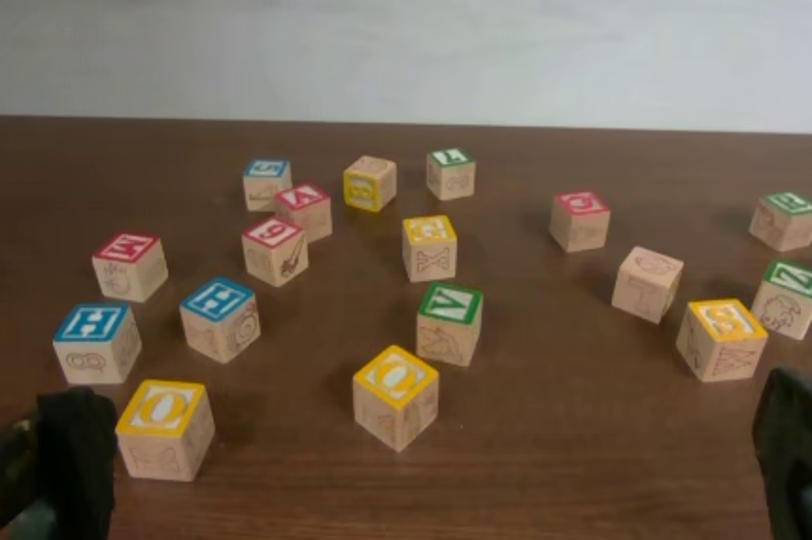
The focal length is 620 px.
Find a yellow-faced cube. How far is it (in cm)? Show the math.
Position in the image: (724, 335)
Edges: (722, 301), (722, 380)
Apparent span = 380 − 301 = 79 px
True span ≈ 4.3 cm
Depth = focal length × true span ÷ apparent span = 620 × 4.3 ÷ 79 = 33.7 cm
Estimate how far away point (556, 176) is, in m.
0.54
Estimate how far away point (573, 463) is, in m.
0.28
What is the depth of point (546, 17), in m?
0.58
